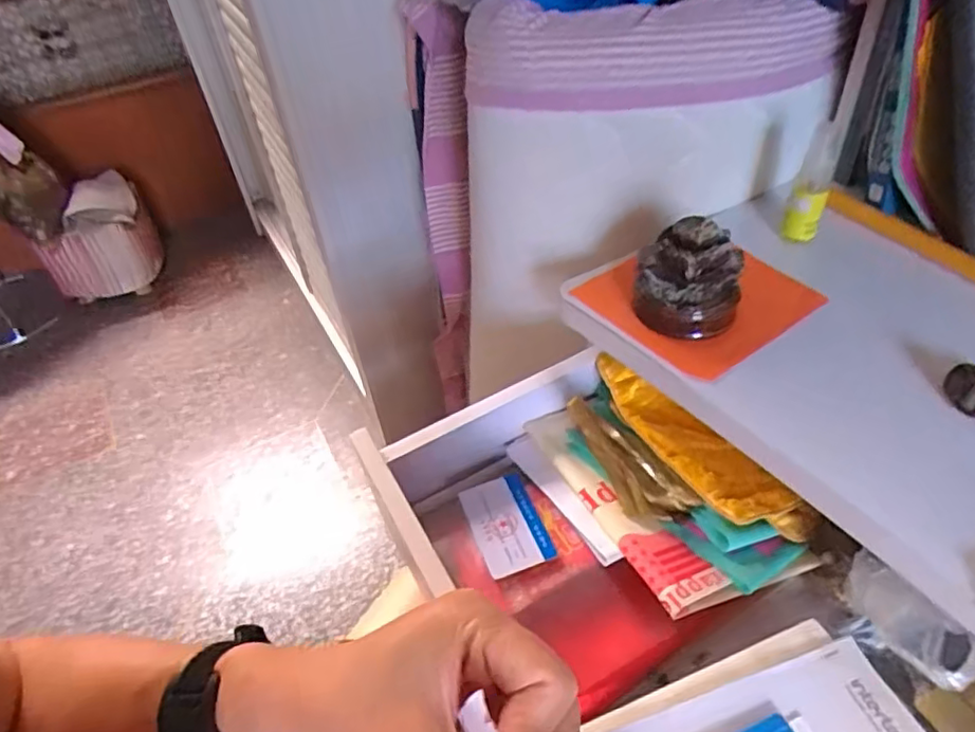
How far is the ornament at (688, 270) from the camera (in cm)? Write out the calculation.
Edge pixels: (689, 216), (689, 339)
True size ≈ 9.8 cm
Size in the image = 339 − 216 = 123 px
Focal length ≈ 640 px
Distance = focal length × true size ÷ size in the image = 640 × 9.8 ÷ 123 = 51.0 cm
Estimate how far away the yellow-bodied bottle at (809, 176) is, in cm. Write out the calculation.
Edge pixels: (834, 123), (793, 242)
True size ≈ 10.7 cm
Size in the image = √((834 − 793)² + (242 − 123)²) = 126 px
Distance = focal length × true size ÷ size in the image = 640 × 10.7 ÷ 126 = 54.3 cm
